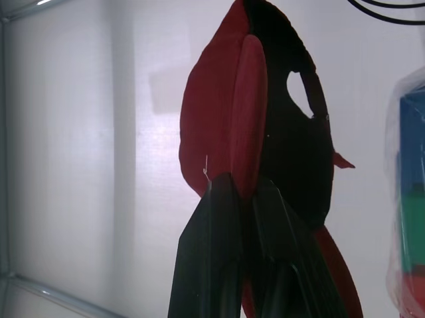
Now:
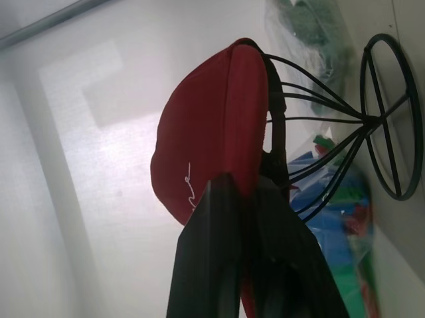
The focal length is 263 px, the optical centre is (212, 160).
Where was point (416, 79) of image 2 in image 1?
out of view
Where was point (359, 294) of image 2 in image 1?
out of view
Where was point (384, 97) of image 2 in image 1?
out of view
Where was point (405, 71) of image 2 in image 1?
out of view
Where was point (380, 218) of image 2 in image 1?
out of view
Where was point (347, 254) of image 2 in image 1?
out of view
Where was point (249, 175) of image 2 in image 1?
on the gripper
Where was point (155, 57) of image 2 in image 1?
out of view
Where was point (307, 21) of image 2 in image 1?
out of view
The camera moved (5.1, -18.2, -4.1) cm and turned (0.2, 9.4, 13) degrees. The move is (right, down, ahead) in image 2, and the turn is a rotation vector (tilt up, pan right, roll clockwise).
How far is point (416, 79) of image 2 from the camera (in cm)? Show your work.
Match in image 1: out of view, so can't triangulate
Estimated depth ≈ 17.5 cm
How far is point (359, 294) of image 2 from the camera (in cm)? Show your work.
Match in image 1: out of view, so can't triangulate
Estimated depth ≈ 42.4 cm
